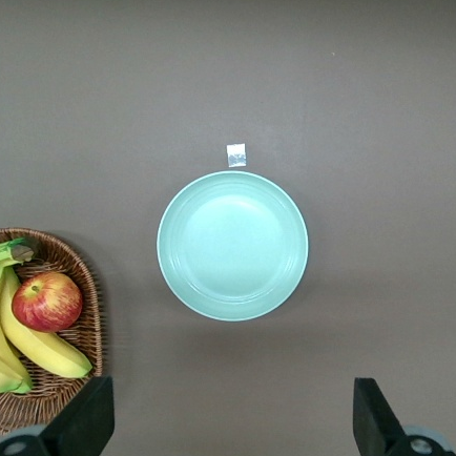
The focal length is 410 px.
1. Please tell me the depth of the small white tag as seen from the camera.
roughly 537 millimeters
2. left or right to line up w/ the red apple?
left
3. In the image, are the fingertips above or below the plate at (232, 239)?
below
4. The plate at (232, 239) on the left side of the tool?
yes
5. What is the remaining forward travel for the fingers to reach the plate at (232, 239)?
roughly 386 millimeters
